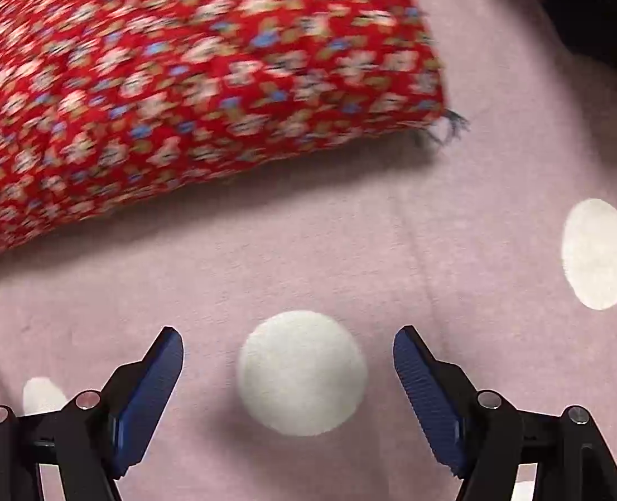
In this image, which is closer: the blanket seen at (x=483, y=224) or point (x=96, y=130)?
point (x=96, y=130)
Compute the norm of the vector from point (x=181, y=48) to the blanket seen at (x=483, y=224). In centimetres, please.
about 19 cm
If you measured straight from point (x=76, y=278) to point (x=323, y=153) with a ruler, what would you get, in centimetres?
about 19 cm
What's the distance to point (x=394, y=424) from the camera position, in centimetres?
about 18 cm
In terms of distance to the camera, which is greater: point (x=76, y=278) or point (x=181, y=48)?
point (x=76, y=278)
